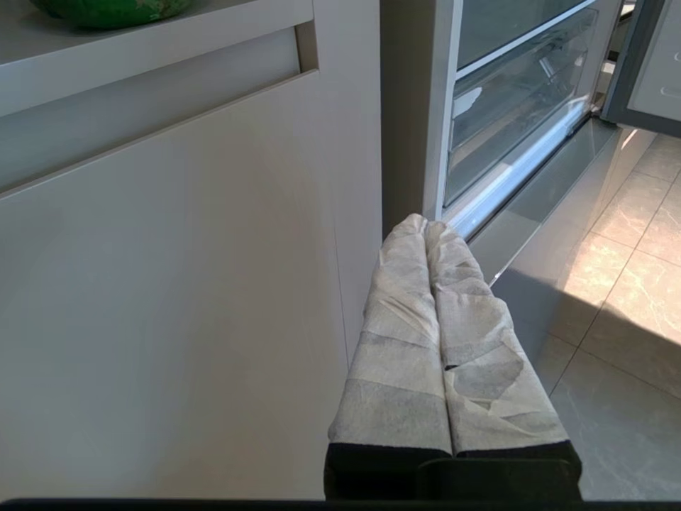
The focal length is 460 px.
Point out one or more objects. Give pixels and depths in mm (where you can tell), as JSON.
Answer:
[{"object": "pepper", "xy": [106, 9]}, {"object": "drawer", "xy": [518, 92], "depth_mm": 599}]

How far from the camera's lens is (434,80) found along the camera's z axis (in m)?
0.390

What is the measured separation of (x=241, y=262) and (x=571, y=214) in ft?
2.070

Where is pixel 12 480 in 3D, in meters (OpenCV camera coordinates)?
(-0.182, 0.125, 0.277)

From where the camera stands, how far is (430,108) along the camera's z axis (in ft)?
1.331

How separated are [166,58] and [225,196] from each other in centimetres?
8.8

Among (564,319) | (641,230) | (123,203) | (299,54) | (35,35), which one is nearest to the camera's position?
(35,35)

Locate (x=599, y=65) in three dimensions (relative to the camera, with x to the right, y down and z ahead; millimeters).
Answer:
(456, -337, 795)

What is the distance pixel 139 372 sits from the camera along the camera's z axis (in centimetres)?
31.3

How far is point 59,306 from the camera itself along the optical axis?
0.254 metres

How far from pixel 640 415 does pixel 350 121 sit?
1.308 meters

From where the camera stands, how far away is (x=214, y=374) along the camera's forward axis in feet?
1.218

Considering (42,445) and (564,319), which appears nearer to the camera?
(42,445)

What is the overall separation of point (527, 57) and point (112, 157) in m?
0.521

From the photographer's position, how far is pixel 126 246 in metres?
0.267

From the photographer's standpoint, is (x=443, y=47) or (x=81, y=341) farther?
(x=443, y=47)

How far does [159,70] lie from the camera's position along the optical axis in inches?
9.81

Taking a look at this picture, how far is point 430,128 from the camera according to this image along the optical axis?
0.421 metres
